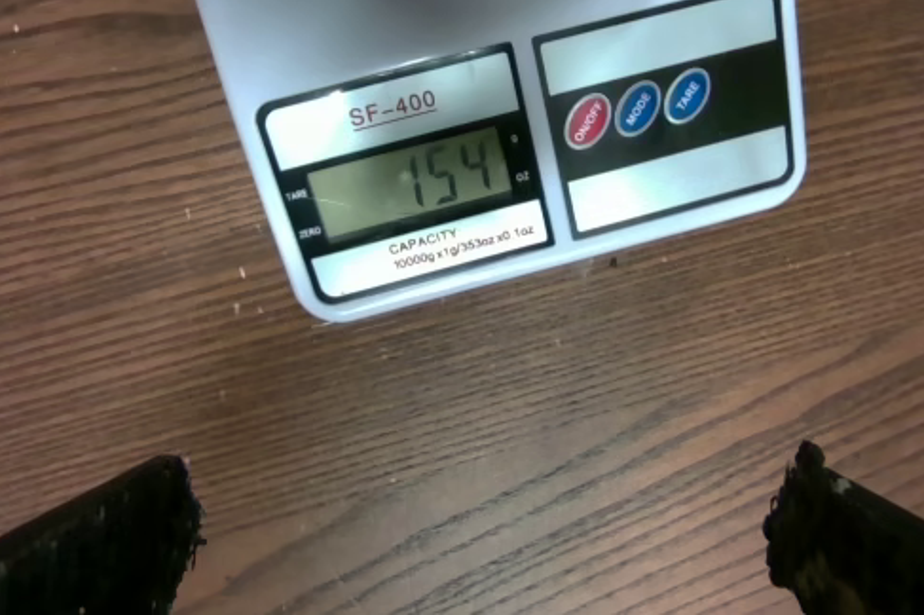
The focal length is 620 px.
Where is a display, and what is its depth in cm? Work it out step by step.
Position in the image: (391, 186)
Edge pixels: (319, 206), (504, 157)
Span in the image = sqrt((504 - 319)^2 + (206 - 157)^2) = 191 px
Physical span: about 5.1 cm
Distance from the camera = focal length * physical span / span in the image = 620 * 5.1 / 191 = 16.6 cm
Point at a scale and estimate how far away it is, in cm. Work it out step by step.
Position in the image: (515, 93)
Edge pixels: (238, 126), (803, 126)
Span in the image = 803 - 238 = 565 px
Physical span: about 15.4 cm
Distance from the camera = focal length * physical span / span in the image = 620 * 15.4 / 565 = 16.9 cm
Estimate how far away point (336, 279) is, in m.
0.170
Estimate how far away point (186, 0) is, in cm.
16.9
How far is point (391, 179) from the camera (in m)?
0.164
